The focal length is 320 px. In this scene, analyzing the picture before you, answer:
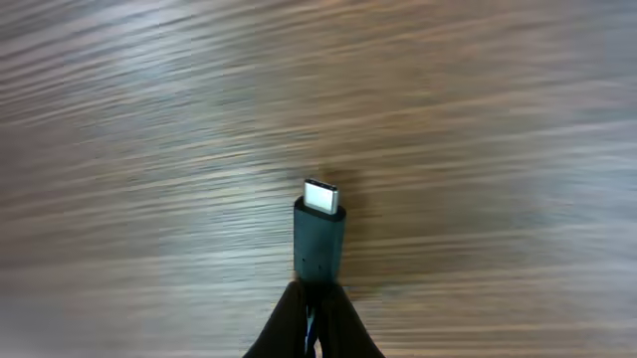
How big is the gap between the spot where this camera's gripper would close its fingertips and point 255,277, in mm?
19

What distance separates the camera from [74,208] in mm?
94

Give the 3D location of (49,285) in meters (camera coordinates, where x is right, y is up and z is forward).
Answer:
(-0.095, -0.039, 0.115)

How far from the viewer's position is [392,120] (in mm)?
68

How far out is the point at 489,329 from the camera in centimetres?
9.4

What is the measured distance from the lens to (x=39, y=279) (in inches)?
4.48

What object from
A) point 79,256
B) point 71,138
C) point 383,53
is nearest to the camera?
point 383,53

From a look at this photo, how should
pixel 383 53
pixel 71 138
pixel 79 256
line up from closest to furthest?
pixel 383 53 < pixel 71 138 < pixel 79 256

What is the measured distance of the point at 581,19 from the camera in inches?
2.16

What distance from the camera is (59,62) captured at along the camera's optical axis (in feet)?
0.24

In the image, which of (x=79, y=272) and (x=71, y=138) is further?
(x=79, y=272)

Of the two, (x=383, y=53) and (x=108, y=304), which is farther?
(x=108, y=304)

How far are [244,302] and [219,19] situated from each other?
0.08m

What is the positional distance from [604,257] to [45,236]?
157 millimetres

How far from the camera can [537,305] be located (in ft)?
0.28

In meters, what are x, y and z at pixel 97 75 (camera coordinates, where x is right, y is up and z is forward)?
(-0.049, 0.023, 0.072)

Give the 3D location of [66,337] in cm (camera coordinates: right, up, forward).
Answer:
(-10.1, -6.5, 13.0)

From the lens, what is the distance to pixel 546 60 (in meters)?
0.06

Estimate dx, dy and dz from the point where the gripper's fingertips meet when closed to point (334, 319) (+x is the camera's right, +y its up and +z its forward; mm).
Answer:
(4, 5, -27)

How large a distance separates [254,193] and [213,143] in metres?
0.02

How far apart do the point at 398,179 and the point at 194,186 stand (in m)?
0.05

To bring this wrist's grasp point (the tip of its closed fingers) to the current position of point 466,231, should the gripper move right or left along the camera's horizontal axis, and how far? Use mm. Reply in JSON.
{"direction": "right", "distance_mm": 37}

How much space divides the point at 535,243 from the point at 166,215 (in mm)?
96

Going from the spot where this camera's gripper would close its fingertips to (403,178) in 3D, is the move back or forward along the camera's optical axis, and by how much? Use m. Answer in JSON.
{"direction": "back", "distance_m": 0.021}

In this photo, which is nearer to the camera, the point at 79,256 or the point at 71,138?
the point at 71,138

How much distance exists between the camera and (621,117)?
61 millimetres

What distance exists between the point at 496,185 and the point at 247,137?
0.188 feet
